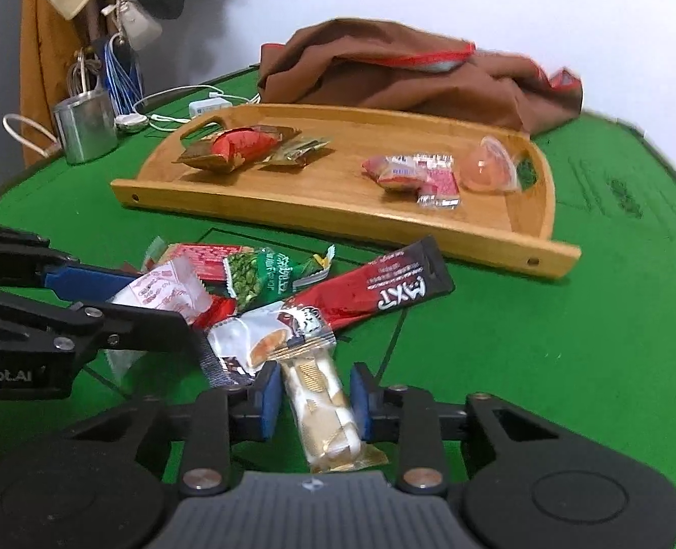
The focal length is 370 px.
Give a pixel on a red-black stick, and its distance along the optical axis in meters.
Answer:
(385, 285), 0.211 meters

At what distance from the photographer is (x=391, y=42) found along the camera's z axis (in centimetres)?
44.7

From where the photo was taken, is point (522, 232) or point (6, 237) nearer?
point (6, 237)

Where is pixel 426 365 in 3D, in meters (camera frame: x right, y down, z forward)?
(0.046, 0.046, 0.186)

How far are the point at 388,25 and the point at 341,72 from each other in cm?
10.7

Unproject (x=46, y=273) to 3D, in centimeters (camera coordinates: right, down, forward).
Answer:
(-13.5, -0.1, 13.8)

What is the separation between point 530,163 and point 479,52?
0.301 metres

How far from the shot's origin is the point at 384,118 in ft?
1.439

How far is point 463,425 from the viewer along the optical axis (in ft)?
0.289

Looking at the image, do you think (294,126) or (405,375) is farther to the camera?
(294,126)

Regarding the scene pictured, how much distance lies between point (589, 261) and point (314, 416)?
9.98 inches

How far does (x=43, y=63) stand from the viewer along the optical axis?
2.177 ft

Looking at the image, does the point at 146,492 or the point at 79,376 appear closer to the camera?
the point at 146,492

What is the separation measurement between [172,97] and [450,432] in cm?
80.6

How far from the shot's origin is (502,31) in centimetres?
67.9

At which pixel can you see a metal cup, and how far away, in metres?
[86, 128], 0.405 metres

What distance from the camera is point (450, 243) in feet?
0.785

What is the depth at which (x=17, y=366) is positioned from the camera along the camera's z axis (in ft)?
0.252

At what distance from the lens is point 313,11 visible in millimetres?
809
